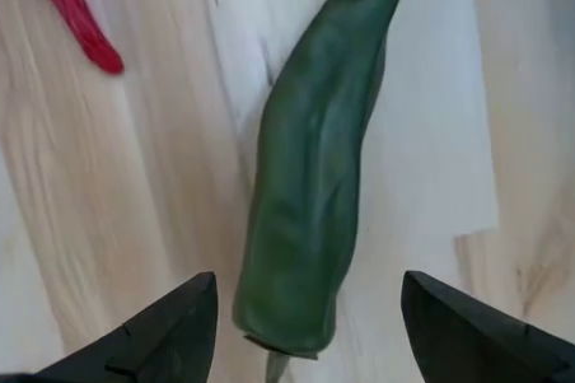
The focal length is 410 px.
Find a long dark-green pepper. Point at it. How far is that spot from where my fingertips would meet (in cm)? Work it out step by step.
Where the fingertips would meet: at (314, 293), depth ≈ 10.9 cm
Long dark-green pepper: at (313, 208), depth ≈ 12.4 cm
Forward = object depth − fingertip depth = 12.4 − 10.9 = 1.5 cm
Right of the fingertips ≈ 0.1 cm
Down from the fingertips ≈ -2.3 cm
Straight-line distance = √(forward² + right² + down²) = √(1.5² + 0.1² + (-2.3)²) = 2.7 cm
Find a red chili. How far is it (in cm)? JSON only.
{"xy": [84, 27], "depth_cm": 13.0}
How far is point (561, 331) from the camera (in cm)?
18.0
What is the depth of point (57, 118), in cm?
13.8
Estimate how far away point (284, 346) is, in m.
0.133
